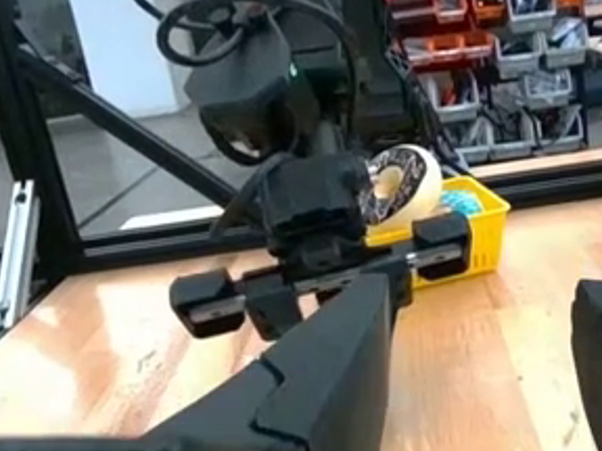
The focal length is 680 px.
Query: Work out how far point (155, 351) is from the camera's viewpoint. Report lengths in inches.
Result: Around 21.5 inches.
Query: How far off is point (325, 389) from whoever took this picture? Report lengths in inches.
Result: The camera is 2.7 inches from point (325, 389).
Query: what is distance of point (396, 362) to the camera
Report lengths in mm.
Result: 452 millimetres or so.
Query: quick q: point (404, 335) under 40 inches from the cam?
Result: Yep.
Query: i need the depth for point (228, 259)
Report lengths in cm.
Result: Maybe 70.8 centimetres.
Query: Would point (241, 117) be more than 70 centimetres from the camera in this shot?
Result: Nope.
